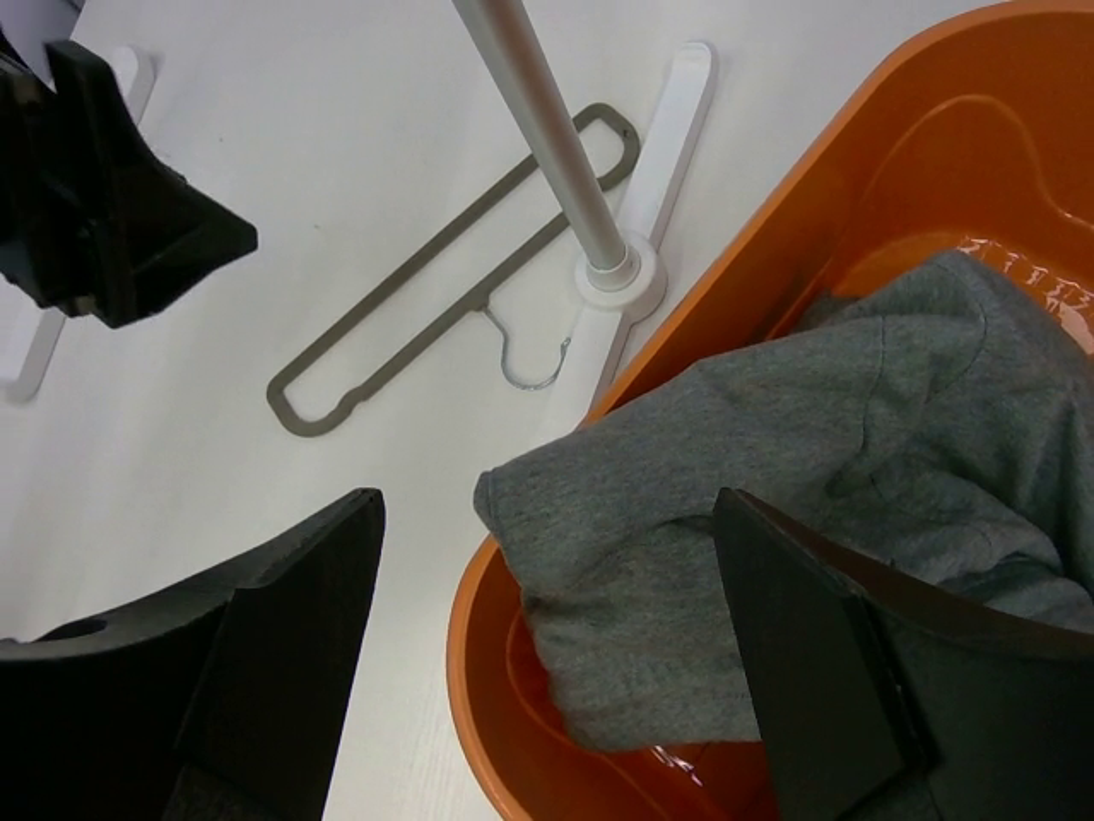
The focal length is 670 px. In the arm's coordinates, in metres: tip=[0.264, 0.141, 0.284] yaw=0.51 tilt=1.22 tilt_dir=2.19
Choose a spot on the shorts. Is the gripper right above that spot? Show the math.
Shorts: at (804, 496)
Going straight down, the gripper lands at: (611, 548)
Error right in the picture ≈ 0.062 m
Error up in the picture ≈ 0.021 m
Picture right, in the arm's axes = (cos(yaw), sin(yaw)) = (cos(0.51), sin(0.51)) = (0.873, 0.488)
Picture up, in the arm's axes = (-sin(yaw), cos(yaw)) = (-0.488, 0.873)
Move = error right × picture right + error up × picture up = 0.062 × (0.873, 0.488) + 0.021 × (-0.488, 0.873) = (0.044, 0.049) m
Target = tip + move = (0.264, 0.141) + (0.044, 0.049) = (0.308, 0.190) m
Length of the move = √(0.044² + 0.049²) = 0.066 m
Lined up (within 0.02 m)? 0.066 ≥ 0.02, so no
